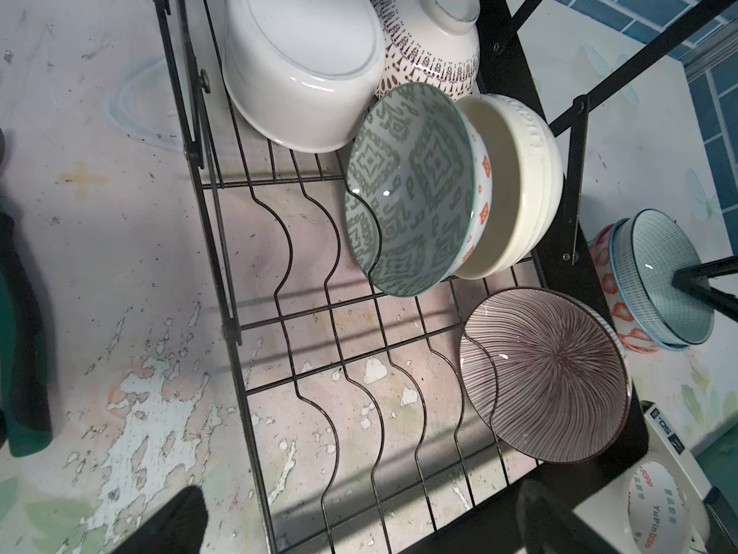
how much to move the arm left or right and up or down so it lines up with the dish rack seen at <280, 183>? 5.8 centimetres left and 5.9 centimetres up
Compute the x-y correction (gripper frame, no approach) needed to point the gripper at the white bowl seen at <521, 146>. 9.3 centimetres right and 8.5 centimetres up
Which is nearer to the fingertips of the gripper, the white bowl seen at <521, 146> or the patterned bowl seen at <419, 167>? the white bowl
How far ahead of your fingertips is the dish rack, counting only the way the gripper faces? 20.7 centimetres
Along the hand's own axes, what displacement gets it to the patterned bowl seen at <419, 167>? 4.9 centimetres right, 7.0 centimetres up and 19.8 centimetres forward
